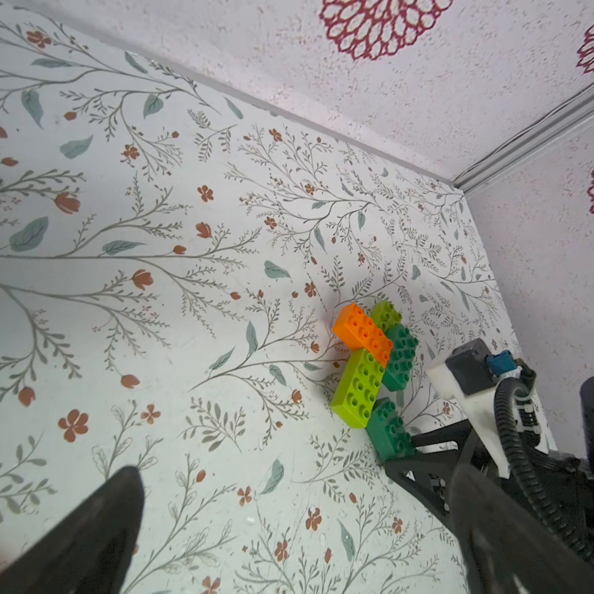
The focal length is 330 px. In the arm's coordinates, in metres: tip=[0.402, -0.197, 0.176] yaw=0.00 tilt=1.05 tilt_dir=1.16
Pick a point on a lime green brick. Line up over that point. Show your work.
Lime green brick: at (356, 394)
Going straight down, the gripper lands at: (153, 472)
Offset right in the image ≈ 0.162 m
Offset up in the image ≈ 0.060 m
Image right, in the arm's axes = (cos(yaw), sin(yaw)) = (cos(0.00), sin(0.00)) = (1.000, 0.000)
Image up, in the arm's axes = (-sin(yaw), cos(yaw)) = (0.000, 1.000)
Move = offset right × image right + offset up × image up = 0.162 × (1.000, 0.000) + 0.060 × (0.000, 1.000) = (0.162, 0.060) m
Goal = tip + move = (0.402, -0.197) + (0.162, 0.060) = (0.564, -0.137) m
Distance to move = √(0.162² + 0.060²) = 0.173 m
Lined up to begin with (within 0.02 m)? 0.173 ≥ 0.02, so no
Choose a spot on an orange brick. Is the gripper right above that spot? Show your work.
Orange brick: at (356, 328)
Going straight down, the gripper lands at: (153, 472)
Offset right in the image ≈ 0.165 m
Offset up in the image ≈ 0.121 m
Image right, in the arm's axes = (cos(yaw), sin(yaw)) = (cos(0.00), sin(0.00)) = (1.000, 0.000)
Image up, in the arm's axes = (-sin(yaw), cos(yaw)) = (0.000, 1.000)
Move = offset right × image right + offset up × image up = 0.165 × (1.000, 0.000) + 0.121 × (0.000, 1.000) = (0.165, 0.121) m
Goal = tip + move = (0.402, -0.197) + (0.165, 0.121) = (0.567, -0.076) m
Distance to move = √(0.165² + 0.121²) = 0.205 m
Lined up (within 0.02 m)? 0.205 ≥ 0.02, so no
